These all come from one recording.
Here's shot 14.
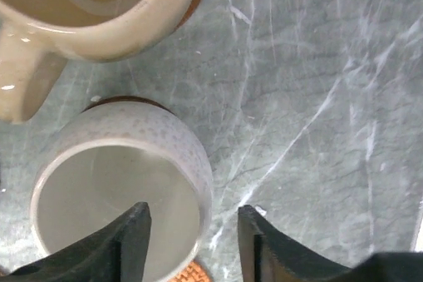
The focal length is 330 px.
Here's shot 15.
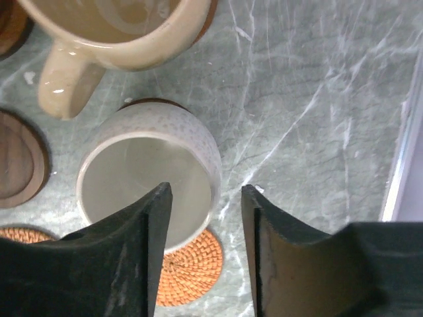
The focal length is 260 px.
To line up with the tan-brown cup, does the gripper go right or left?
left
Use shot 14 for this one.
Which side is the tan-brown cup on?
left
